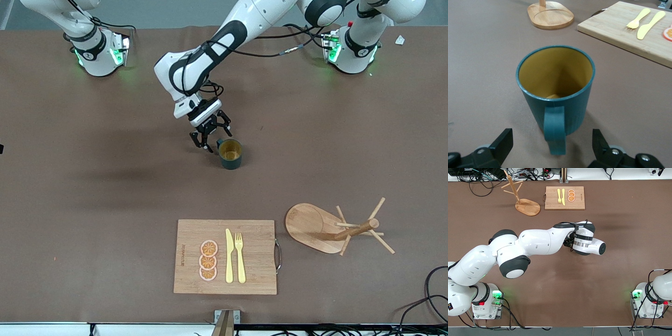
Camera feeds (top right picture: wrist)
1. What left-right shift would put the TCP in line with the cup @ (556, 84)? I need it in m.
Right: 0.003 metres.
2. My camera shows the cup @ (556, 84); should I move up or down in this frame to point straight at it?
Up.
